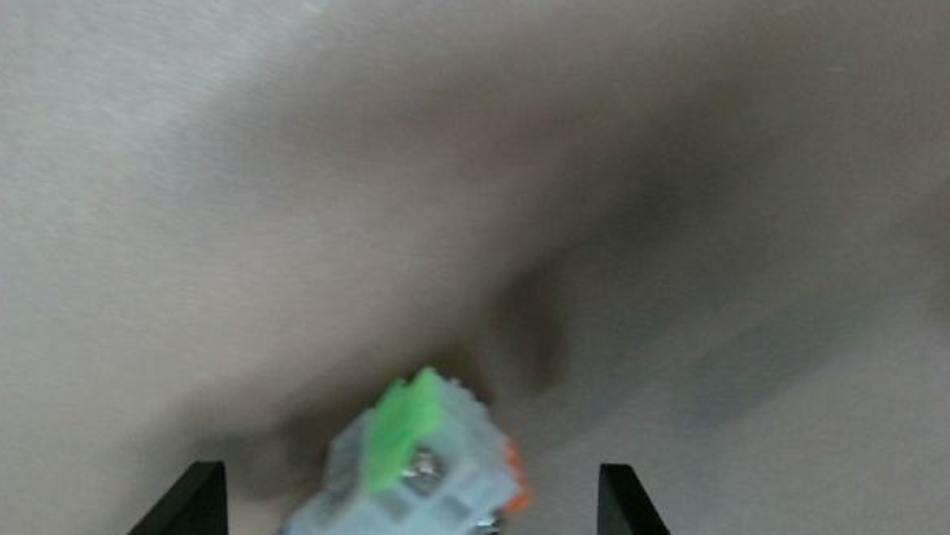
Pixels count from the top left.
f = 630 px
Question: What is the Euclidean distance from the gripper fingertips to the green button at x=399, y=508?
Answer: 4.1 cm.

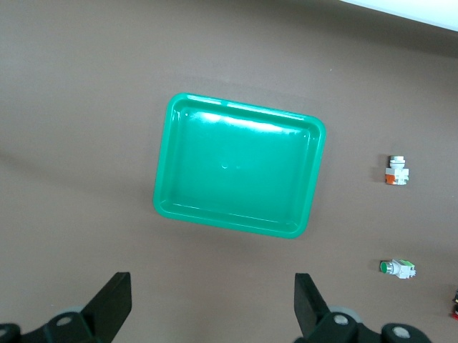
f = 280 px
Question: What is the Euclidean distance from the gripper fingertips to the green tray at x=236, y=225?
Answer: 43.2 cm.

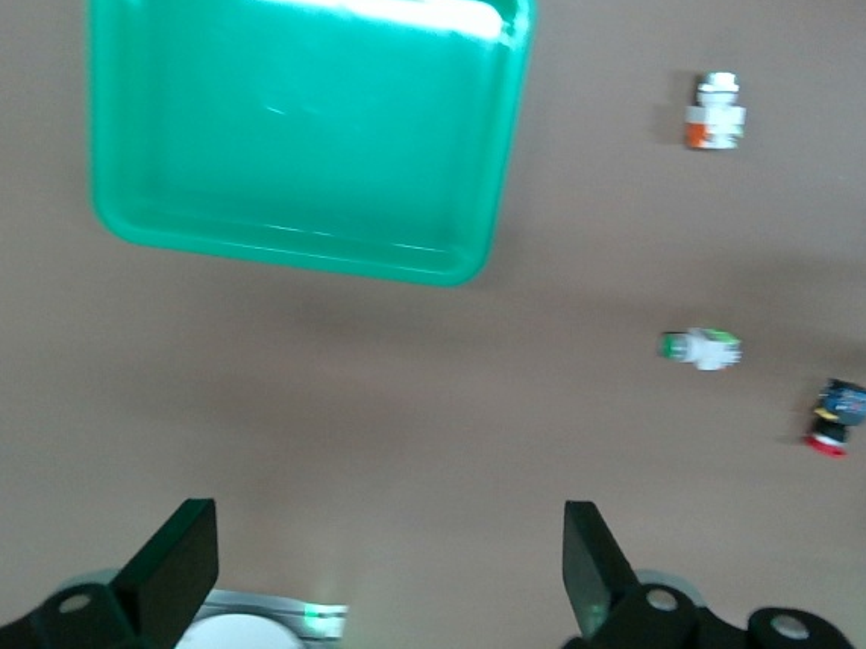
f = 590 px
Question: What is the Euclidean distance from the gripper fingertips to the green tray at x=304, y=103?
Answer: 40.7 cm.

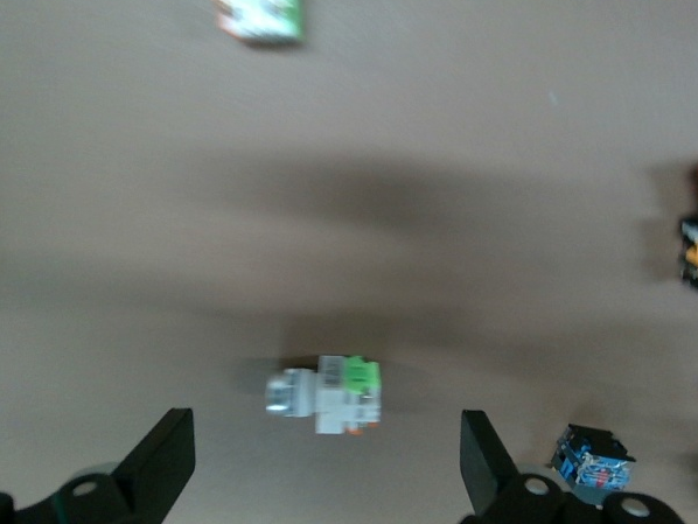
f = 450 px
Question: What is the Euclidean distance from the gripper fingertips to the whitish-green button at x=325, y=393?
Answer: 9.2 cm.

